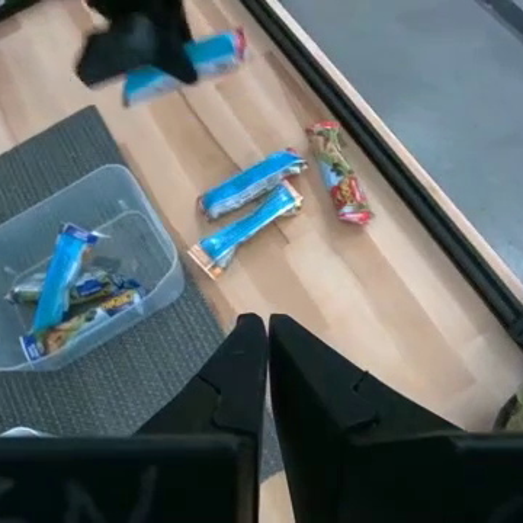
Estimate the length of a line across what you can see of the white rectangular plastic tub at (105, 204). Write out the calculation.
Real span ~ 15.3 cm
Edges: (27, 211), (102, 342)
Apparent span = sqrt((102 - 27)**2 + (342 - 211)**2) = 151 px
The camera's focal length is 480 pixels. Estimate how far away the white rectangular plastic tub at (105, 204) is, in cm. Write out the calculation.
Depth = focal length * real span / apparent span = 480 * 15.3 / 151 = 48.6 cm
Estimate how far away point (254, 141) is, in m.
0.559
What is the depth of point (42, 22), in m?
0.674
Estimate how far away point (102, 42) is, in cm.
31.6
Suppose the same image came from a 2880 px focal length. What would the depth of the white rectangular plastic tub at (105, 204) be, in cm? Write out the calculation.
Depth = focal length * real span / apparent span = 2880 * 15.3 / 151 = 291.8 cm
